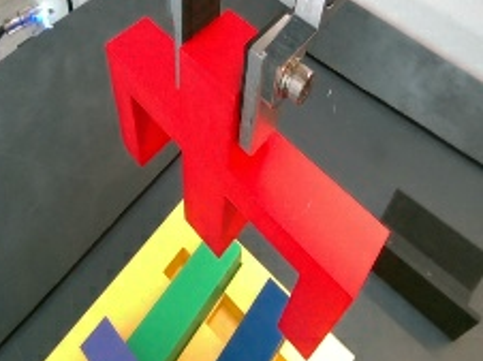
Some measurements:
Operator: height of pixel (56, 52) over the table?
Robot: about 145 mm
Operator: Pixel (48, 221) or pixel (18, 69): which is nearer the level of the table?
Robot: pixel (48, 221)
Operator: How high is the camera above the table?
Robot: about 403 mm
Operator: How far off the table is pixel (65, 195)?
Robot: about 55 mm
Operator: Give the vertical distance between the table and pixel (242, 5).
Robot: about 78 mm
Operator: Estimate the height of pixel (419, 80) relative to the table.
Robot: about 43 mm
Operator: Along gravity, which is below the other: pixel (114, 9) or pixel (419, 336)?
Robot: pixel (419, 336)
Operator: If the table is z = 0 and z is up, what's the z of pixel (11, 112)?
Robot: about 129 mm
